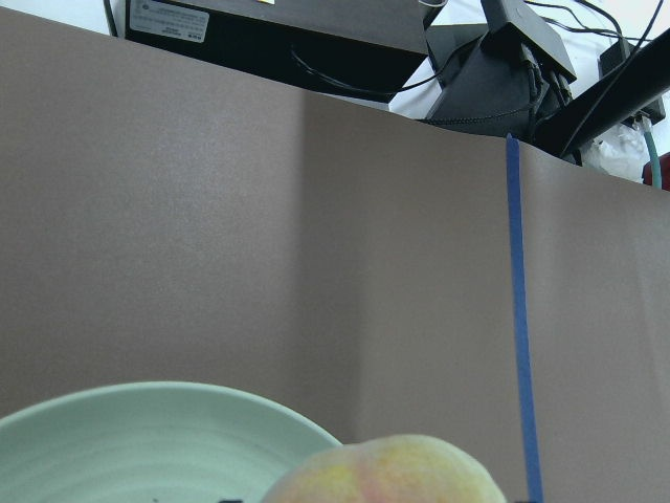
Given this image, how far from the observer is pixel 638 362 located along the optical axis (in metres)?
0.331

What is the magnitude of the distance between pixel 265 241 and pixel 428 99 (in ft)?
0.940

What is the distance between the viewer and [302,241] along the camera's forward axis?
0.261 meters

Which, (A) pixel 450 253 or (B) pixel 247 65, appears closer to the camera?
(A) pixel 450 253

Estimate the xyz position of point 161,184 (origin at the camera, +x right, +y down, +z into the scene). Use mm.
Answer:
(-87, -32, 242)

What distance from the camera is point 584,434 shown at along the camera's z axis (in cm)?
29.3

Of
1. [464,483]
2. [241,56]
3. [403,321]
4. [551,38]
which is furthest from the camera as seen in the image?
[551,38]

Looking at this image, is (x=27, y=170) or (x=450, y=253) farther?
(x=450, y=253)

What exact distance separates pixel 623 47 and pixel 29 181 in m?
0.649

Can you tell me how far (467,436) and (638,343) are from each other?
0.532 feet

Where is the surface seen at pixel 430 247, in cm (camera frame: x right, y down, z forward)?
(5.8, -0.1, 29.3)

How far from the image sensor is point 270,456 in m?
0.208

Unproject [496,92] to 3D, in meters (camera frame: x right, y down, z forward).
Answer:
(0.152, -0.148, 0.454)

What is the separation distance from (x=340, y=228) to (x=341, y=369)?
3.05 inches

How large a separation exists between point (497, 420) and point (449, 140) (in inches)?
7.06

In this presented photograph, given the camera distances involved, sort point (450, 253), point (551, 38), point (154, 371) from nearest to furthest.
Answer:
point (154, 371), point (450, 253), point (551, 38)

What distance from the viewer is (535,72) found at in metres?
0.474

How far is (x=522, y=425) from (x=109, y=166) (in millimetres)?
264

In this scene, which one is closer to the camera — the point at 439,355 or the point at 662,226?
the point at 439,355

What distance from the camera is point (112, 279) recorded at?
219mm

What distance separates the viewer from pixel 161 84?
0.259 meters

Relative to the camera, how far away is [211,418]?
19.9 centimetres

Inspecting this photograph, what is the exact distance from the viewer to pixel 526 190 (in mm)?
341
